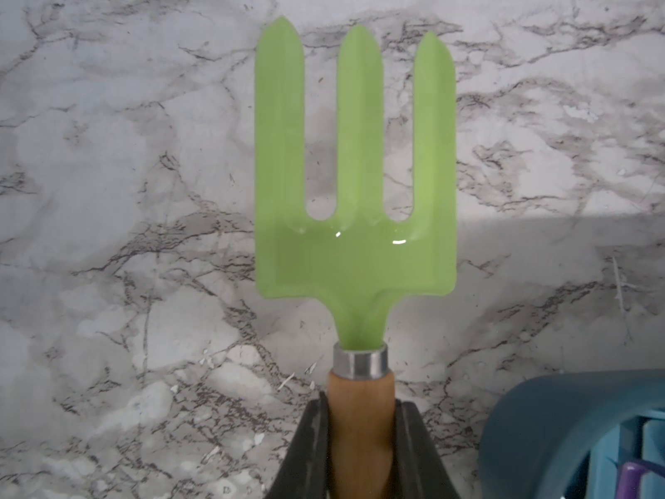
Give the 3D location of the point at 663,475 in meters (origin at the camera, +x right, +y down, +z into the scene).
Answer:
(0.165, 0.105, 0.123)

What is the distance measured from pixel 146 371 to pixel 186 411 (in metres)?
0.030

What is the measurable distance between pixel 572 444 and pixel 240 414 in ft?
0.479

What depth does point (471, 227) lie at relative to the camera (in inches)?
6.26

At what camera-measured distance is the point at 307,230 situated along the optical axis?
3.40 inches

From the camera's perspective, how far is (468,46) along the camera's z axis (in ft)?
0.582

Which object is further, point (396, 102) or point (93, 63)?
point (93, 63)

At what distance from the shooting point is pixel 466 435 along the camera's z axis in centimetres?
14.1

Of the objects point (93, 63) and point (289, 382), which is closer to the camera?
point (289, 382)

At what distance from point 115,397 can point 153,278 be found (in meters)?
0.061

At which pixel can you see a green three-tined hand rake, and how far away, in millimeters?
[355,194], 88 millimeters

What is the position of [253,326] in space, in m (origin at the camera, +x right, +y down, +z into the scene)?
(-0.043, 0.040, 0.160)

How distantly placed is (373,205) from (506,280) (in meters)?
0.112

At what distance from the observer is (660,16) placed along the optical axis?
170 millimetres

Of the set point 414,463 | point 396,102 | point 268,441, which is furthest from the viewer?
point 396,102

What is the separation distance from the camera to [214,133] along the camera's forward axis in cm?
18.1

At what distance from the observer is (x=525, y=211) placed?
158mm

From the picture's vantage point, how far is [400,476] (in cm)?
6.4
